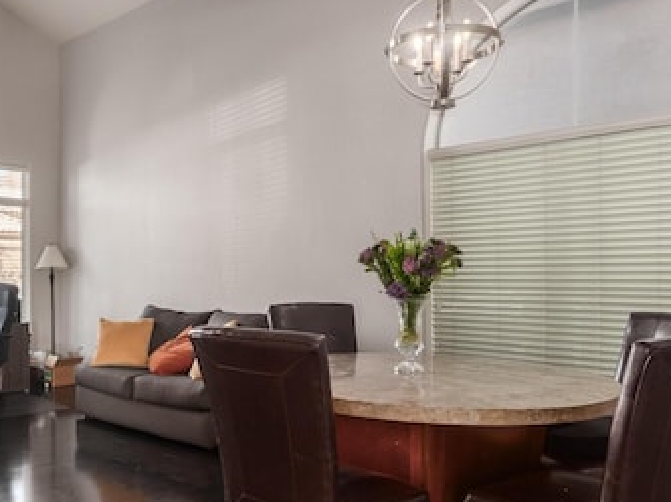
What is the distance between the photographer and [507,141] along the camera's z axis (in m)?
4.52

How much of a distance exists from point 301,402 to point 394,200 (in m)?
3.02

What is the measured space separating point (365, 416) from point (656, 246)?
2486 millimetres

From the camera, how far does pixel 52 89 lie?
24.7ft

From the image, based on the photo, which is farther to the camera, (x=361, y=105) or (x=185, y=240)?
(x=185, y=240)

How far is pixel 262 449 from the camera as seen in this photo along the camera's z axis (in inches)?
81.9

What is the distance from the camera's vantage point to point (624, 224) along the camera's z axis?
4.16 m

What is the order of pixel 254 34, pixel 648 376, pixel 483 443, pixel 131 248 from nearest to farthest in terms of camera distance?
pixel 648 376, pixel 483 443, pixel 254 34, pixel 131 248

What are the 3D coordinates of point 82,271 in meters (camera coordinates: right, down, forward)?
(-2.76, 0.22, 7.26)

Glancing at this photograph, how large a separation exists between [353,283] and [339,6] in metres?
2.00

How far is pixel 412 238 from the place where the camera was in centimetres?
292

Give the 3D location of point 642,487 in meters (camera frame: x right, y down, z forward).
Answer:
(0.81, 0.64, 2.01)

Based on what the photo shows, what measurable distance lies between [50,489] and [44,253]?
4.10 meters

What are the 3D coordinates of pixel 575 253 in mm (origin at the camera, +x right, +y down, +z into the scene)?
(1362, 23, 4334)

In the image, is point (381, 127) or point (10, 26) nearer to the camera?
point (381, 127)

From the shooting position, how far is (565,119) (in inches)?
171

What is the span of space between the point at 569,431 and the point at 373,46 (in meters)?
2.93

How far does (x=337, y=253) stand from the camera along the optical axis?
5116mm

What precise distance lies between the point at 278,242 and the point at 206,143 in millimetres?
1254

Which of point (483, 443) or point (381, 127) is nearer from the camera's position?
point (483, 443)

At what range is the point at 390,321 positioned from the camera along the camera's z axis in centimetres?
475

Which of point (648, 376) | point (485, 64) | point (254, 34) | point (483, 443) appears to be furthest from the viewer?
point (254, 34)

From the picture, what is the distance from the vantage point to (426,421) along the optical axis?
2.18 m
